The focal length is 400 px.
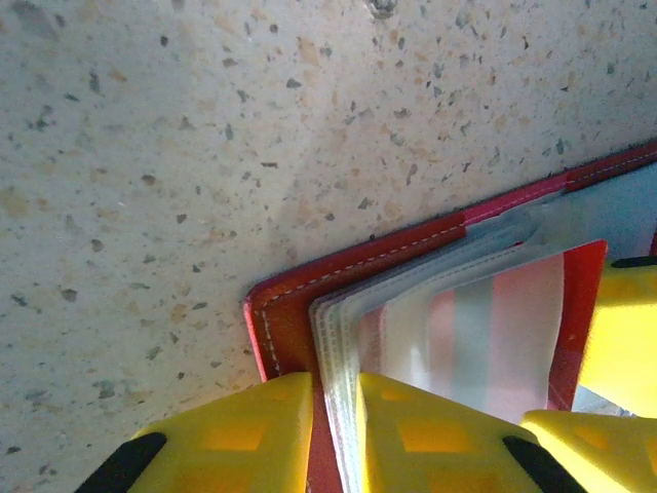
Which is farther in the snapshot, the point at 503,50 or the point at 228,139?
the point at 503,50

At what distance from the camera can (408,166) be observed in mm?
91

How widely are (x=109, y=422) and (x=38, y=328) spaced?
2.5 centimetres

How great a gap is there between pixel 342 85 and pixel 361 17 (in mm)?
13

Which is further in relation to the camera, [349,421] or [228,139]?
[349,421]

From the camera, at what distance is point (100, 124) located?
6.0cm

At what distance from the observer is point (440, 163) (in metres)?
0.096

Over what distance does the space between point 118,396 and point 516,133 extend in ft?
0.366

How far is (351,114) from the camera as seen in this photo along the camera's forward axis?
0.080 metres

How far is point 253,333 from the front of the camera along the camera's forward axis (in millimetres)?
83

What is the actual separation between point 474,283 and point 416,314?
18mm

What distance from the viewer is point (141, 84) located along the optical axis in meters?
0.061

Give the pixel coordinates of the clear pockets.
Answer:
(452, 318)

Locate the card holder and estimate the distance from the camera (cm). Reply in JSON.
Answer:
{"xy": [360, 266], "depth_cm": 9.1}

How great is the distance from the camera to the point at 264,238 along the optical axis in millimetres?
80

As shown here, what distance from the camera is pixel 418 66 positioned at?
0.084 m

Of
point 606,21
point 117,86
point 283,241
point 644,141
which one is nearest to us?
point 117,86

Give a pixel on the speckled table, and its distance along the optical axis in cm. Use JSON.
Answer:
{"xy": [205, 123], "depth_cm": 6.8}

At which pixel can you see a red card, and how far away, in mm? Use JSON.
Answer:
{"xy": [581, 308], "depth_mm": 114}

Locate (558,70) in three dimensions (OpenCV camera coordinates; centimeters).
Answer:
(6.1, -4.6, 10.4)

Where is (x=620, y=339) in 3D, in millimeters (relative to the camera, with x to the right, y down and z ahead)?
(87, 28, 118)
